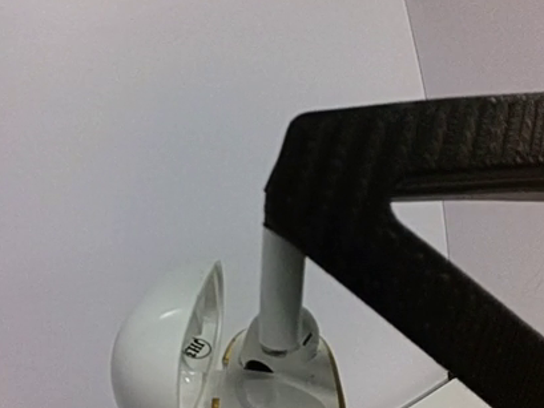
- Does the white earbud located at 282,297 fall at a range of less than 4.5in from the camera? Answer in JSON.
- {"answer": true}
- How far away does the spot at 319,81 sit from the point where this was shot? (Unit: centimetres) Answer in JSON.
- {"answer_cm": 76.8}
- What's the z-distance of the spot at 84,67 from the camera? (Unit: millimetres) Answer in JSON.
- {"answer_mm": 545}
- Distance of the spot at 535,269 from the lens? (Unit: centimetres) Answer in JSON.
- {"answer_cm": 77.7}
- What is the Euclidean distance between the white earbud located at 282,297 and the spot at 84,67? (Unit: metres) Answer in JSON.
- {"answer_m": 0.577}
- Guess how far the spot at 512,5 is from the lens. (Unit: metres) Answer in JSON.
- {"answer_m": 0.736}
